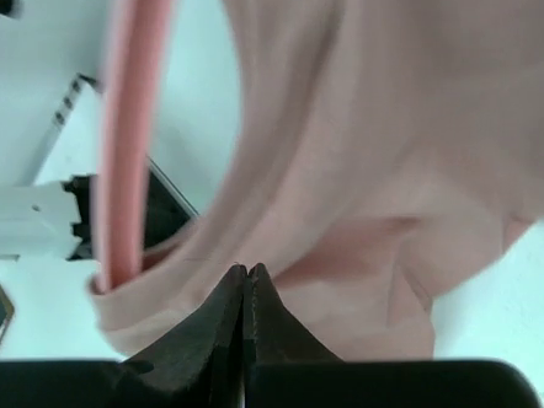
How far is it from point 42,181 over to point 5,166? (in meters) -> 0.075 meters
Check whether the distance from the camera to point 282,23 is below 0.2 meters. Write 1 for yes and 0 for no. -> 1
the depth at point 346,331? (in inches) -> 14.3 inches
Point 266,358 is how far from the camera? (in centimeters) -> 7.9 centimeters
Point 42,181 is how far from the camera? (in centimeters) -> 77.5 centimeters
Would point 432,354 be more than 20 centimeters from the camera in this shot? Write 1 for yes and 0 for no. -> 1
